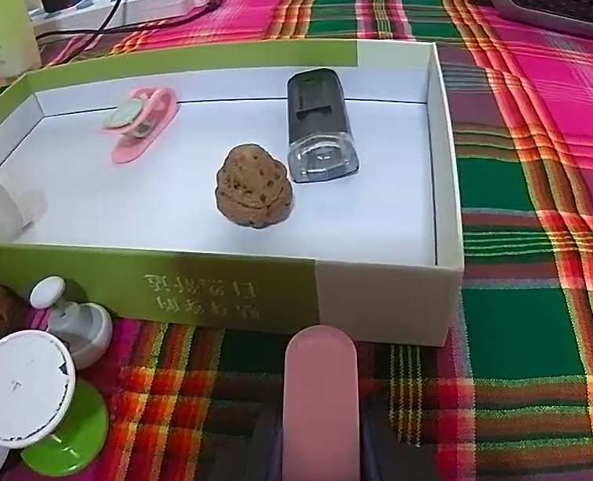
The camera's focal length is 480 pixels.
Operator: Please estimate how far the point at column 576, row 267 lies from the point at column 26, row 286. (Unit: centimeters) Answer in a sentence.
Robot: It comes to 19.6 cm.
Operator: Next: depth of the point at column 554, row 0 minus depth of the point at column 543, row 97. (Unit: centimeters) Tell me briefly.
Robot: Something like 6.1 cm.
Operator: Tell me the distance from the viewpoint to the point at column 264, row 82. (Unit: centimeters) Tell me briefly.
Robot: 24.0 cm or so.
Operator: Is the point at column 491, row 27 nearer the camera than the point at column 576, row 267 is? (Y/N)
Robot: N.
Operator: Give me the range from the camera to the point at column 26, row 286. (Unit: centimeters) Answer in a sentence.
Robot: I'd estimate 15.0 cm.
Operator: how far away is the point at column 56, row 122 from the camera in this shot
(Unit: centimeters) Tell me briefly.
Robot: Somewhere near 26.7 cm.
